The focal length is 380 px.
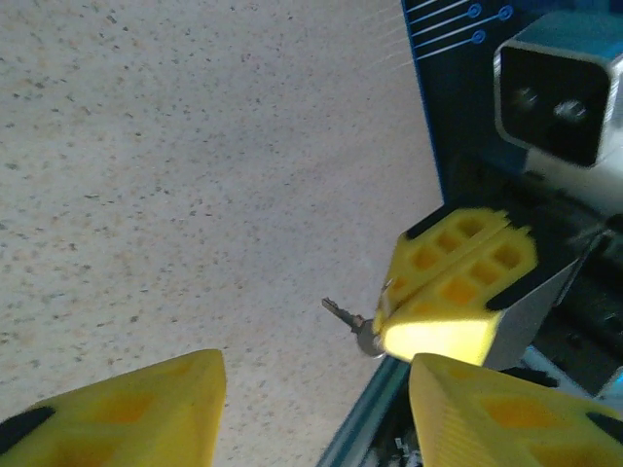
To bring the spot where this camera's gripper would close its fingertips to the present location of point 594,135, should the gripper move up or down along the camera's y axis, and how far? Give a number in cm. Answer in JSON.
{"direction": "up", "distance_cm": 6.6}

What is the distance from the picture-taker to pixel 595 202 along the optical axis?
15.1cm

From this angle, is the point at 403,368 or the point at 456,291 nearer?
the point at 456,291

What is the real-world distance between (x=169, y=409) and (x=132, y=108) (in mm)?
191

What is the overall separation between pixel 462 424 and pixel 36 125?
0.20m

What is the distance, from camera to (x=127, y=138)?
20.5cm

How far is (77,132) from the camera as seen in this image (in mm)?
184

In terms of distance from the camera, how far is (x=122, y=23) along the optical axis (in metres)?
0.21

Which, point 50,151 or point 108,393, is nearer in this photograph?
point 108,393

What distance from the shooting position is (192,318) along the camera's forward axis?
0.23 metres

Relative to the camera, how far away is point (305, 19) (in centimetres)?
35.5

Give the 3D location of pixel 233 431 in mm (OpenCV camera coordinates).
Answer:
(-51, 129, 244)

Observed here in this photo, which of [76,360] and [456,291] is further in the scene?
[76,360]

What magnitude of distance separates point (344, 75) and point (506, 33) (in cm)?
31.6

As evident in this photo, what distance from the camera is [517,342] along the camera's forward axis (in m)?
0.14

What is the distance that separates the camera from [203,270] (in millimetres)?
238

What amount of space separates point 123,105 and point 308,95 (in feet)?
0.60

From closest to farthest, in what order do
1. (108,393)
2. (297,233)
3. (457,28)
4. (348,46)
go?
(108,393), (297,233), (348,46), (457,28)

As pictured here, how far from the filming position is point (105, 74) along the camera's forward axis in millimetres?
198

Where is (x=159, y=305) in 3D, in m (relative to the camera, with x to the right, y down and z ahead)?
(-0.085, 0.041, 0.211)

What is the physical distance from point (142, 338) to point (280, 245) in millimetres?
126

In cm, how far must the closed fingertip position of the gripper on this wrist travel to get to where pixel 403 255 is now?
7.2

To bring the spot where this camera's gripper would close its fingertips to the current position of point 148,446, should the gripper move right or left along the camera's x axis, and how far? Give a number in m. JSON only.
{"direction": "left", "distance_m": 0.025}

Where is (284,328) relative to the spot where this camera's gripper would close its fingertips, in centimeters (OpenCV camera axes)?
(-2.2, 4.0, 20.1)

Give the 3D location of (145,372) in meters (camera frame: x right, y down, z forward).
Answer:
(-0.034, 0.029, 0.077)

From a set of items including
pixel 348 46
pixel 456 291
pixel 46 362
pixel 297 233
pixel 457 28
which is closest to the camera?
pixel 456 291

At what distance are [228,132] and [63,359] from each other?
16.7 centimetres
